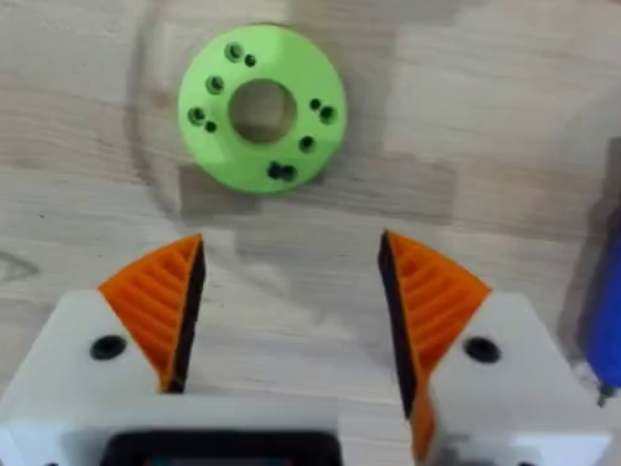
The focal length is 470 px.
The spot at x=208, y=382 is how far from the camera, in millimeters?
Around 338 millimeters.
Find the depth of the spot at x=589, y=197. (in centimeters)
Around 30 centimeters.
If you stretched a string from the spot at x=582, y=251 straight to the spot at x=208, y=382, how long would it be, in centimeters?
Around 27 centimeters.
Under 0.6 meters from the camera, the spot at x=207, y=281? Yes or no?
Yes.
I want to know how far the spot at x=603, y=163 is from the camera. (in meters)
Around 0.30 meters.
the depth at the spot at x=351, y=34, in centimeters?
Around 25 centimeters.
